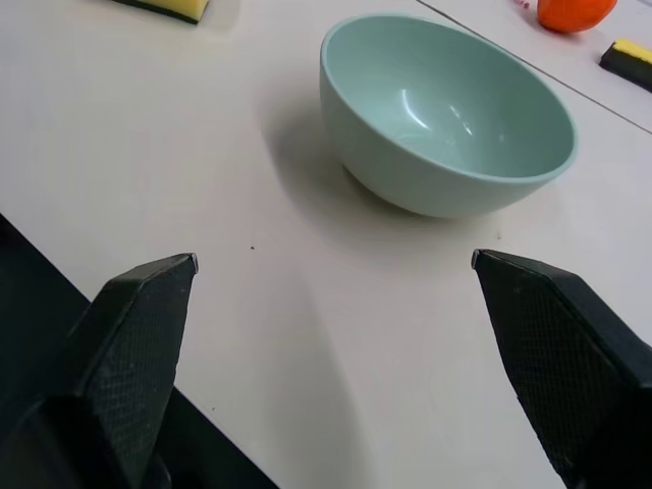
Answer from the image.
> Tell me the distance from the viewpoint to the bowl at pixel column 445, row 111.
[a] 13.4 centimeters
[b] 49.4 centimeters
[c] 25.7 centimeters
c
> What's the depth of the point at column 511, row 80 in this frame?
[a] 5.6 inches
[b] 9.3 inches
b
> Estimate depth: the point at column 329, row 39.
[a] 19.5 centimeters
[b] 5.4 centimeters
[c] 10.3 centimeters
a
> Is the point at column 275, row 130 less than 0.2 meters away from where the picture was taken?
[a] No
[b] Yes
a
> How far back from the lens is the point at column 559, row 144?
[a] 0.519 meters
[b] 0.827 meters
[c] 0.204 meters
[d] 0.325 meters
c
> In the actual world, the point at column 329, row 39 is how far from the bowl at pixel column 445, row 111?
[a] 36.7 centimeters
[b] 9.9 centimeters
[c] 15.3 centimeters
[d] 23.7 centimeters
b
